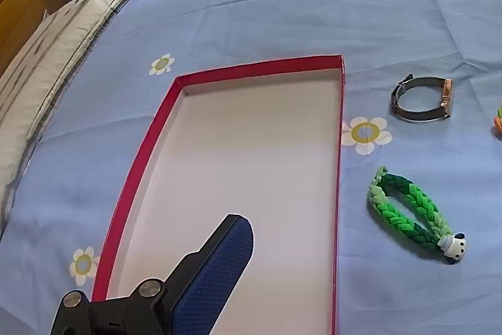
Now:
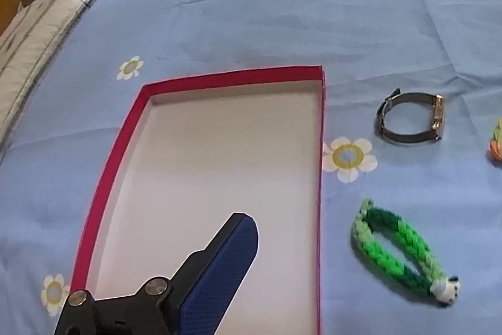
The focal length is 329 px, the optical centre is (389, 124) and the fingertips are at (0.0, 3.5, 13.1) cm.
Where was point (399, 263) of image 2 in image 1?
[410, 221]
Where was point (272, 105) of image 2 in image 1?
[296, 91]
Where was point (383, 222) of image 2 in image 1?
[396, 185]
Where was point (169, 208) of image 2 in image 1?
[199, 184]
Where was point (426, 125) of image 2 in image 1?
[436, 104]
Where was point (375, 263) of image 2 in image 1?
[388, 221]
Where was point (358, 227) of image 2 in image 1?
[373, 191]
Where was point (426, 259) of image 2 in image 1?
[435, 218]
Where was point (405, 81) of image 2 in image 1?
[417, 67]
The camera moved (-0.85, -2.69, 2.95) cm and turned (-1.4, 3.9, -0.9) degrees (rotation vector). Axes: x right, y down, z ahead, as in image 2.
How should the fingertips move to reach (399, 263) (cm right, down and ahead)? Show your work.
Match in image 1: (410, 221)
Lens distortion: too large to triangulate
Depth ≈ 20.0 cm
Right of the camera ≈ 0.6 cm
Down from the camera ≈ 9.0 cm
From the fingertips = (right, down, depth) − fingertips = (0.6, 9.0, 20.0) − (0.0, 3.5, 13.1) = (0.6, 5.5, 6.9) cm
Would closing now pinch that exact spot? no
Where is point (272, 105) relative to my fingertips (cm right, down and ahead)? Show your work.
Match in image 1: (296, 91)
Lens distortion: small
Without the rotation = (296, 91) rotated by (1.4, -3.9, 0.9) degrees = (272, 80)
Parallax in y = 80 − 105 = -25 px
Pixels from centre = 80 − 124 = -44 px
Depth = (focal length × move down − pixels from centre × move ahead) ÷ parallax = (329 × (-2.69) − (-44) × 2.95) ÷ (-25) = (-885.01 − (-129.8)) ÷ (-25) = -755.21 ÷ (-25) = 30.2 cm
Right of the camera ≈ -11.3 cm
Down from the camera ≈ -1.9 cm
From the fingertips = (right, down, depth) − fingertips = (-11.3, -1.9, 30.2) − (0.0, 3.5, 13.1) = (-11.3, -5.4, 17.1) cm
Would closing now pinch that exact spot? no
